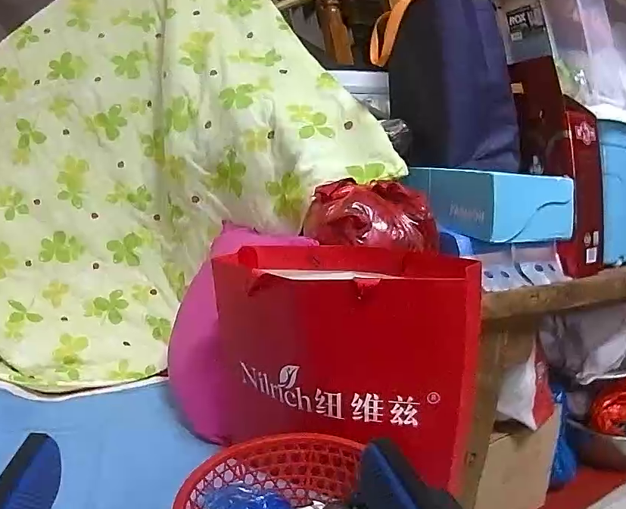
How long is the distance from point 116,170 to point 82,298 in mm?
372

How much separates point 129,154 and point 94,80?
0.26 m

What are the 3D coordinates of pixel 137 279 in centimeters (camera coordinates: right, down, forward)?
(-47.7, 6.3, 120.8)

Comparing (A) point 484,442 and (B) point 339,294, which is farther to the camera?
(A) point 484,442

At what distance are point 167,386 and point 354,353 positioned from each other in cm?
64.1

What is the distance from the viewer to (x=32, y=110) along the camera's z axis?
44.33 inches

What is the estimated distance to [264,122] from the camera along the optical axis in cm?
93.3

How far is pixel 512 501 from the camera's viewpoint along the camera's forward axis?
37.31 inches

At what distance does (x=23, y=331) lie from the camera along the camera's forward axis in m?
1.01

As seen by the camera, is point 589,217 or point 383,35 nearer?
point 589,217

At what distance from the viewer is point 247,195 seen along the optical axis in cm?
96.7

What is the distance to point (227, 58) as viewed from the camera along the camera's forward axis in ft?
3.50

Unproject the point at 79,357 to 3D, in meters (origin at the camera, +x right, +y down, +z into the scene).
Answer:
(-0.580, 0.253, 1.040)

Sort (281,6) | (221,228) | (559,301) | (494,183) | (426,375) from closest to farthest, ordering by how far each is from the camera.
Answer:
(426,375), (494,183), (559,301), (221,228), (281,6)

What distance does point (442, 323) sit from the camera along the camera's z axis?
457 millimetres

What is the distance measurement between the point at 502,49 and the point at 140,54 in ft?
3.21

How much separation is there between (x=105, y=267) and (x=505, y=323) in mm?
1010

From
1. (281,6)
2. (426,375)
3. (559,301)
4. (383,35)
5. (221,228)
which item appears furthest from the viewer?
(281,6)

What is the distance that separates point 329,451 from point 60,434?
564 mm

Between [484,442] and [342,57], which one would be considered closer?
[484,442]

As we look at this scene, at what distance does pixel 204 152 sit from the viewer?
3.342ft

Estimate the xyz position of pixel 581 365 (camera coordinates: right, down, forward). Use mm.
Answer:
(732, 258, 1068)

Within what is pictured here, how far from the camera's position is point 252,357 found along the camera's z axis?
1.900ft
